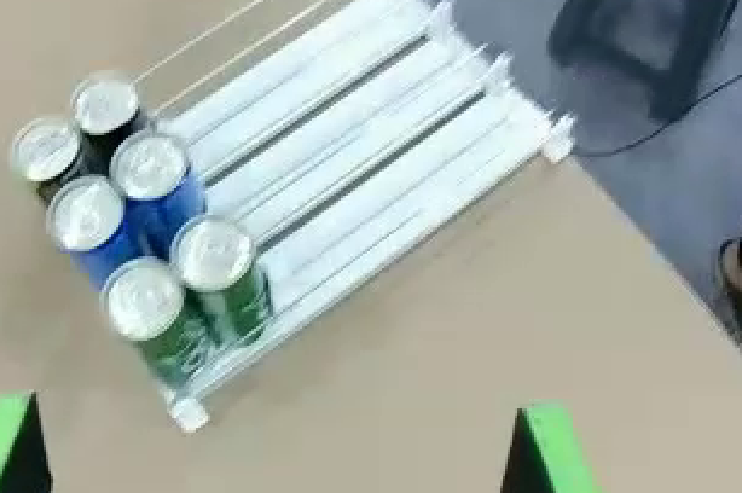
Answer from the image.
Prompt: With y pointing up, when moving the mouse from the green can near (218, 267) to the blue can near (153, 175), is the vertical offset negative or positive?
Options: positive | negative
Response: positive

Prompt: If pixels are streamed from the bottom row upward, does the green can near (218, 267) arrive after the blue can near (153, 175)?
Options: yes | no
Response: no

